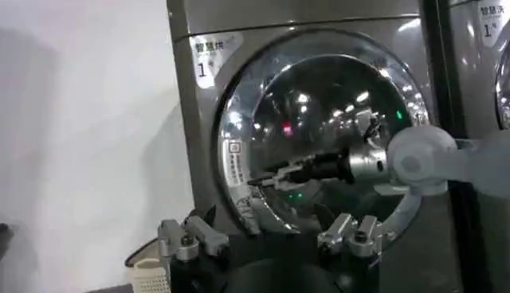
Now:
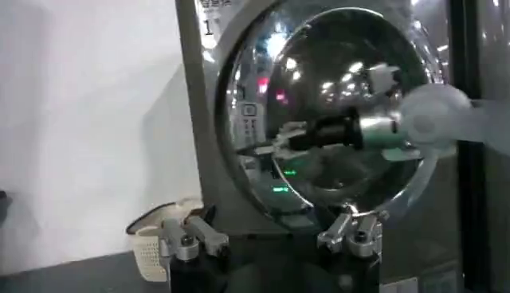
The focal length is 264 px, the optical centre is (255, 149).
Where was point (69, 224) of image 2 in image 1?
[69, 257]
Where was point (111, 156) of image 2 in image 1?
[112, 187]
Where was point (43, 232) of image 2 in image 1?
[42, 266]
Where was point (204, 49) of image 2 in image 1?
[199, 89]
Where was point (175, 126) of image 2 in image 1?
[175, 156]
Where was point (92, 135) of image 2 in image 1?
[95, 167]
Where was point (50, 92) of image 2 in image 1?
[56, 126]
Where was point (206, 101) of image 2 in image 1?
[201, 138]
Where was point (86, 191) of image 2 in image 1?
[87, 222]
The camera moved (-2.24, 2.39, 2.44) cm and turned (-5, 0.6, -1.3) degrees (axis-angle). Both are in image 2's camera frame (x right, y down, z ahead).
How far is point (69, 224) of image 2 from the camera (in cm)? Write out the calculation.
Same point in image 1: (69, 257)
Lens distortion: small
Without the rotation = (69, 257) rotated by (5, -0.6, 1.3) degrees = (68, 228)
Shift in y = 228 − 224 = 4 px, too small to triangulate
Depth by eye ≈ 127.1 cm
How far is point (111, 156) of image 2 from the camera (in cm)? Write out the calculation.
Same point in image 1: (112, 187)
Lens distortion: small
Without the rotation = (112, 187) rotated by (5, -0.6, 1.3) degrees = (109, 161)
Shift in y = 161 − 156 = 5 px, too small to triangulate
Depth by eye ≈ 129.2 cm
